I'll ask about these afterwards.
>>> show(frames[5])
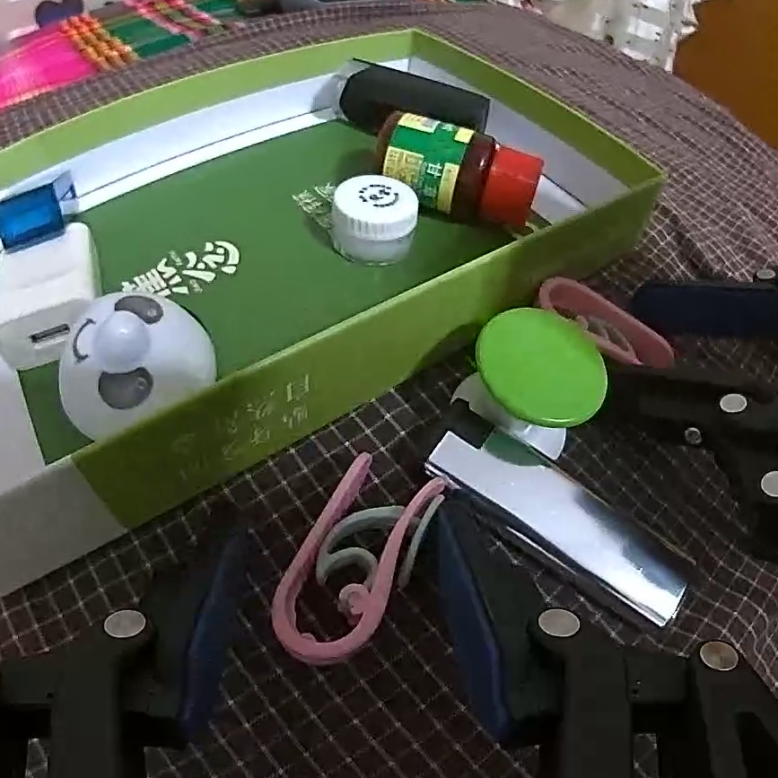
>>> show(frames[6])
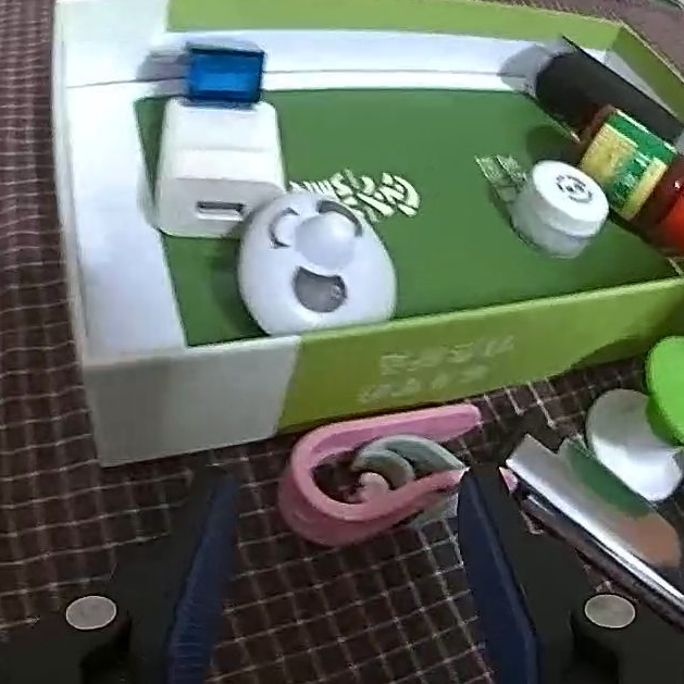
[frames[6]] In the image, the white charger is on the left.
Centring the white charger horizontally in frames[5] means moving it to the right.
